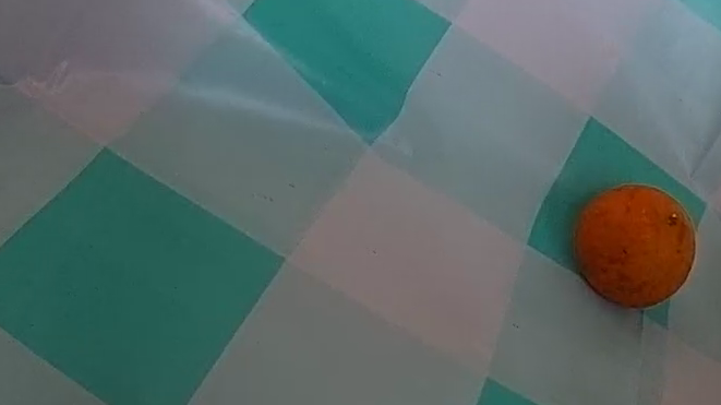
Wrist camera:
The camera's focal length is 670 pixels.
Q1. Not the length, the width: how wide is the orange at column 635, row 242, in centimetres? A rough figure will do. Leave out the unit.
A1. 4

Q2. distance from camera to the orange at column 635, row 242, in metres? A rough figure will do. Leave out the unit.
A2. 0.19

